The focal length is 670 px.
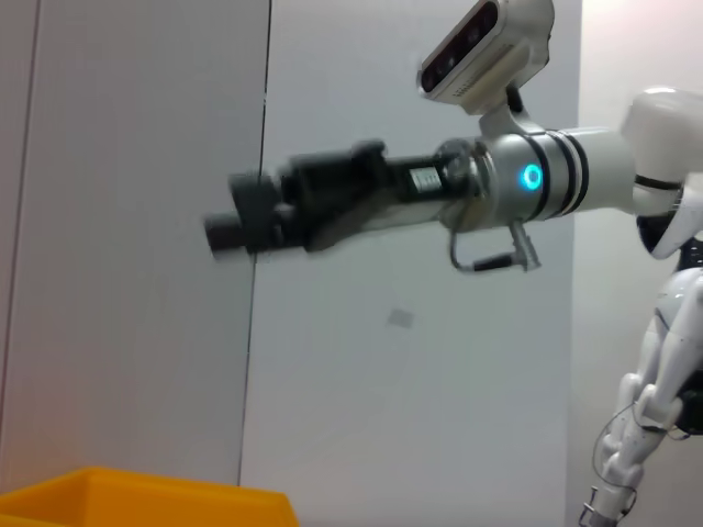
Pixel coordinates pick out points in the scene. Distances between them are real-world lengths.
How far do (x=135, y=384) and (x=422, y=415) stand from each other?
0.353 meters

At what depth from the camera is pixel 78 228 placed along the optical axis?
22.33 inches

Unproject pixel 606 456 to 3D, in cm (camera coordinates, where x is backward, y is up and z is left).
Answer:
(-195.1, -55.0, -76.0)

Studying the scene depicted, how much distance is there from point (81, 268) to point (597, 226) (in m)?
2.177

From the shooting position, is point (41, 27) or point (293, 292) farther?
point (293, 292)

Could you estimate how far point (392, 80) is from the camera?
86.7 cm

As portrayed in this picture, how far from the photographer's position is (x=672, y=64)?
2.361m

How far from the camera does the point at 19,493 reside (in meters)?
0.499

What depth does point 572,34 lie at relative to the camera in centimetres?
82.1

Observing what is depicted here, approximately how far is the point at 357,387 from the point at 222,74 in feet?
1.370

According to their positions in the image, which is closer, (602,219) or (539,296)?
(539,296)

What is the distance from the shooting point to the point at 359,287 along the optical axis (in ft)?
2.815

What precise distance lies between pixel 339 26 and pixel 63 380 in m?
0.576

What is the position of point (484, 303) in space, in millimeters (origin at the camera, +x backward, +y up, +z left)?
(-820, -46, -173)

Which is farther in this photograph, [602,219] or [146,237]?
[602,219]

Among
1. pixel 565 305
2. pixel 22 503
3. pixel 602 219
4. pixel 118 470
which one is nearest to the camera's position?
pixel 22 503

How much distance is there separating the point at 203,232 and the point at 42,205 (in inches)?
9.75

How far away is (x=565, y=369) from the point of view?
79.0cm

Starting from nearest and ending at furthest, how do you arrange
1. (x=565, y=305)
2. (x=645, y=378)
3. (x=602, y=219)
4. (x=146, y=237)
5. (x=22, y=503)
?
(x=22, y=503) < (x=146, y=237) < (x=565, y=305) < (x=645, y=378) < (x=602, y=219)

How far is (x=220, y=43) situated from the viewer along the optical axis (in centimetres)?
79.1

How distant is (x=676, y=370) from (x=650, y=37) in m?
1.265

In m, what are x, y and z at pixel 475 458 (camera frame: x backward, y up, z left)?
(-0.807, -0.231, -0.158)

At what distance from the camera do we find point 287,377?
871 mm
